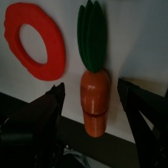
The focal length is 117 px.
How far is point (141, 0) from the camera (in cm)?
10.5
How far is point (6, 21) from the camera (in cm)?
17.1
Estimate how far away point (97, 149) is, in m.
0.255
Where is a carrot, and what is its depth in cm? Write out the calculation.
Pixel: (95, 101)
Endpoints: (81, 103), (109, 103)
Size in pixels = 109 - 81 = 28 px
Actual size ≈ 3.5 cm
Depth = focal length · actual size / size in pixels = 117 · 3.5 / 28 = 14.6 cm
